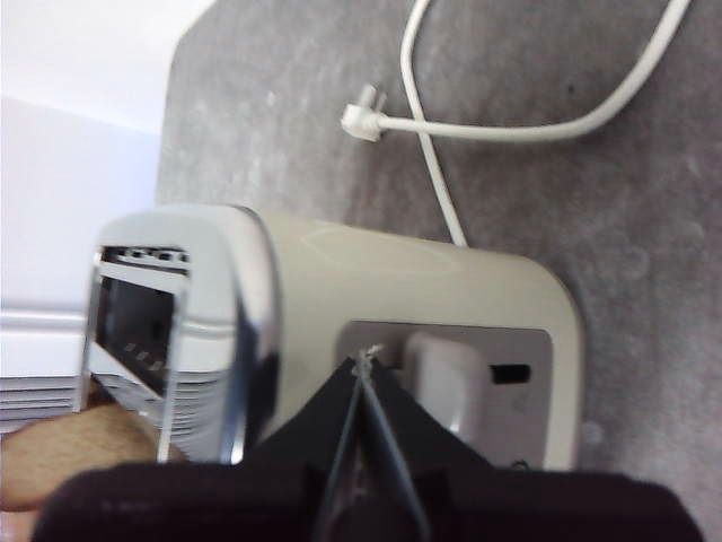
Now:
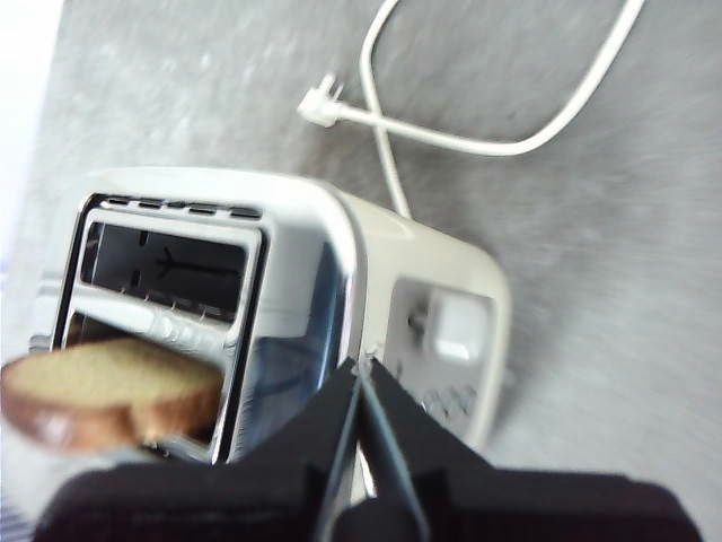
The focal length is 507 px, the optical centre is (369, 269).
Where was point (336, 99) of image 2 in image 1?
[378, 110]
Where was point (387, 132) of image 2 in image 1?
[430, 136]
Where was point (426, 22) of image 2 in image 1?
[465, 2]
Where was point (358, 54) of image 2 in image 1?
[398, 57]
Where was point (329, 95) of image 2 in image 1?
[371, 107]
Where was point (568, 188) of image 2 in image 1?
[652, 169]
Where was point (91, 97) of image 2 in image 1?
[191, 151]
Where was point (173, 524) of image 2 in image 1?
on the gripper
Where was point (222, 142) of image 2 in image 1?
[287, 176]
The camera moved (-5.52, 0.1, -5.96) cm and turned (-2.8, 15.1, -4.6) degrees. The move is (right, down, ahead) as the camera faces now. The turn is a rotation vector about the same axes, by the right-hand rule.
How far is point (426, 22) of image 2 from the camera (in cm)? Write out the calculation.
In image 1: (465, 2)
Lens distortion: small
With the camera's turn undone = (465, 2) rotated by (2.8, -15.1, 4.6) degrees = (353, -21)
Shift in x = 353 - 426 = -73 px
Pixels from centre = 353 - 369 = -16 px
Depth = (focal length × move right - pixels from centre × move ahead) / shift = (507 × (-5.52) - (-16) × (-5.96)) / (-73) = (-2798.64 - 95.36) / (-73) = -2894 / (-73) = 39.6 cm
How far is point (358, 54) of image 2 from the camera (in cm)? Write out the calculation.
In image 1: (398, 57)
Lens distortion: small
With the camera's turn undone = (398, 57) rotated by (2.8, -15.1, 4.6) degrees = (281, 21)
Shift in x = 281 - 358 = -77 px
Pixels from centre = 281 - 369 = -88 px
Depth = (focal length × move right - pixels from centre × move ahead) / shift = (507 × (-5.52) - (-88) × (-5.96)) / (-77) = (-2798.64 - 524.48) / (-77) = -3323.12 / (-77) = 43.2 cm
